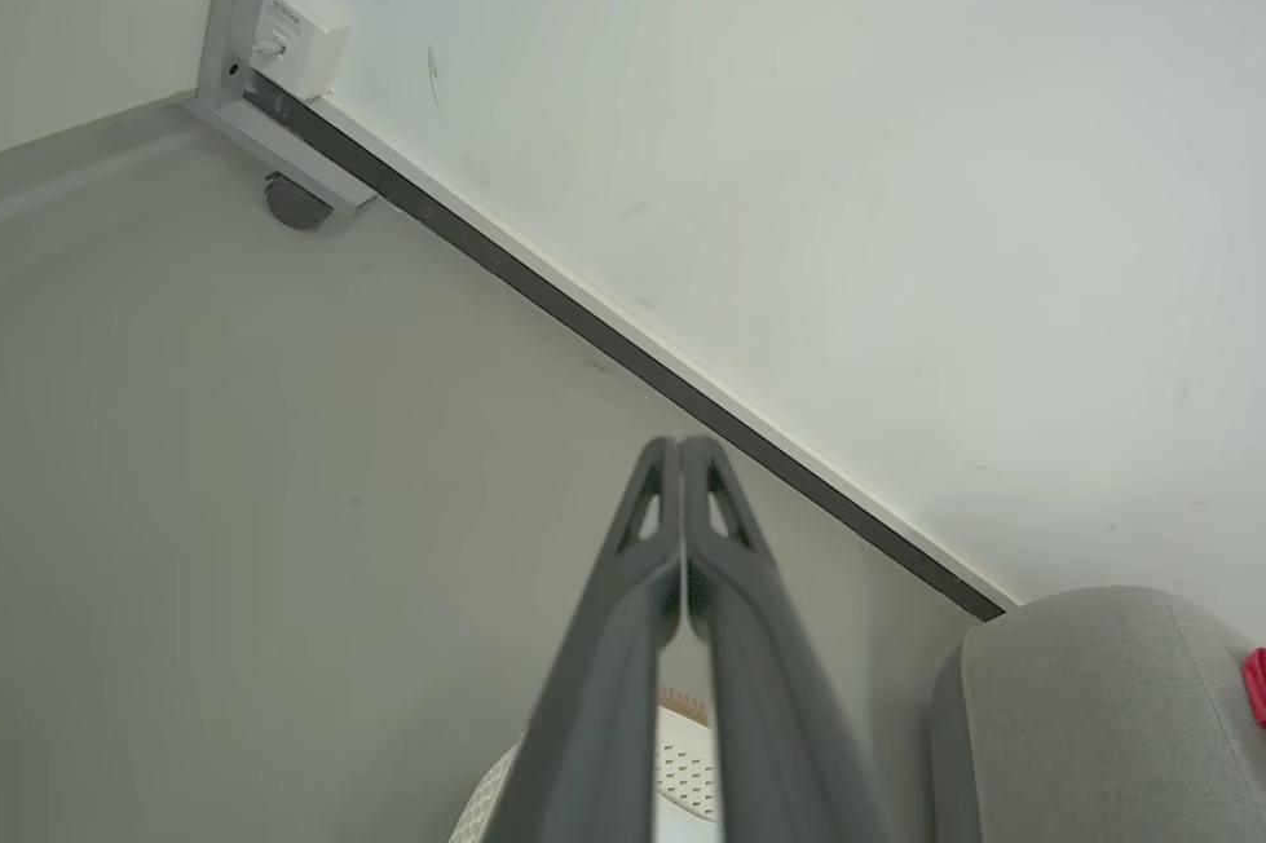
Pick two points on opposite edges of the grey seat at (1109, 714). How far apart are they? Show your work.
Real size ~ 28.9 cm
Endpoints: (931, 714), (1249, 714)
Apparent size = 1249 - 931 = 318 px
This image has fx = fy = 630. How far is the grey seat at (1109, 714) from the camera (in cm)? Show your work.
Distance from the camera = focal length * real size / apparent size = 630 * 28.9 / 318 = 57.3 cm
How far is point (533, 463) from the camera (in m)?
0.675
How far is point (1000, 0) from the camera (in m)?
0.542
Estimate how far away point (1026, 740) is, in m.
0.587
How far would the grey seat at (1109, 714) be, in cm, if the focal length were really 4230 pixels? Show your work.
Distance from the camera = focal length * real size / apparent size = 4230 * 28.9 / 318 = 384.4 cm
